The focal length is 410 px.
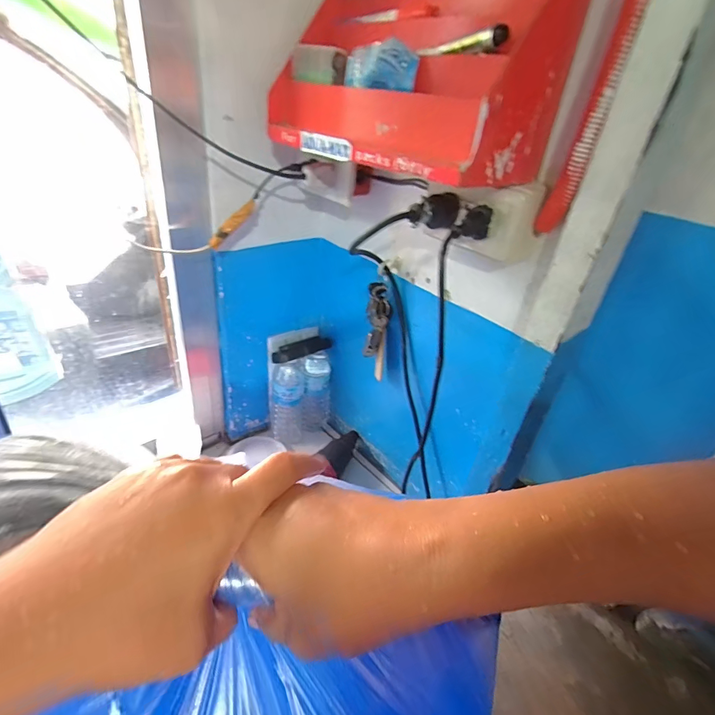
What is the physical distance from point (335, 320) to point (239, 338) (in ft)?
0.58

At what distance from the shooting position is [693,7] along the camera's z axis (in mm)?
277

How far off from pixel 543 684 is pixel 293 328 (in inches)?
54.90

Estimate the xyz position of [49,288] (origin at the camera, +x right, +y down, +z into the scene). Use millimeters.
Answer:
(-380, -86, 505)

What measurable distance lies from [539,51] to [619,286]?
1426 millimetres

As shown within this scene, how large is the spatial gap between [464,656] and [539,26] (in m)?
0.43

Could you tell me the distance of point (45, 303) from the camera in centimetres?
51.1

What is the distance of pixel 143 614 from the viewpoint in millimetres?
153

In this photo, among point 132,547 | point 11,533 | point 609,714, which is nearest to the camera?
point 132,547

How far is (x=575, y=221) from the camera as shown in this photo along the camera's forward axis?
1.248 feet

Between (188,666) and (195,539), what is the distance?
1.91 inches

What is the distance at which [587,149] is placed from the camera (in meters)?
0.35

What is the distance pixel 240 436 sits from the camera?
0.81m

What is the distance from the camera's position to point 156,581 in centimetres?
15.9

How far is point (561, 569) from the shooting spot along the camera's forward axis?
162mm

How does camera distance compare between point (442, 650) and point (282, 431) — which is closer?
point (442, 650)

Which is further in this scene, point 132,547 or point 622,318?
point 622,318

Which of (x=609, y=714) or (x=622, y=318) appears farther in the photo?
(x=622, y=318)

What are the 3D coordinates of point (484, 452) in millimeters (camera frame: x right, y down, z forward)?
(172, 130, 556)

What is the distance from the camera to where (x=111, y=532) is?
163 millimetres

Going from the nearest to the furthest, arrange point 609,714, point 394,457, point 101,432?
1. point 101,432
2. point 394,457
3. point 609,714

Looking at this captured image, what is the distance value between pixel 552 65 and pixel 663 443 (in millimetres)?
1682

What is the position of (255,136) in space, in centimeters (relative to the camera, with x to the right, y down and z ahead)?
(-13.5, -29.2, 54.2)
